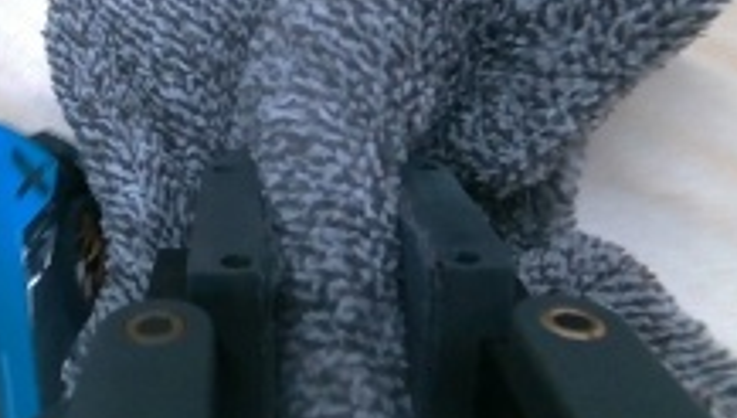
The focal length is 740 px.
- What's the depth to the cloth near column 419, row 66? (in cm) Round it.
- 9 cm.
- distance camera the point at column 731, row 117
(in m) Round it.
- 0.14 m.
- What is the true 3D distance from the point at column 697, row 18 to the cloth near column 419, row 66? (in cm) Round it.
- 3 cm.
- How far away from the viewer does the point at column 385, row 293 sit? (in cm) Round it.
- 8 cm.
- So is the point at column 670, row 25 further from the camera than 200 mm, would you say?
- Nope.
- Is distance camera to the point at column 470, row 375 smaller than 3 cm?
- Nope.
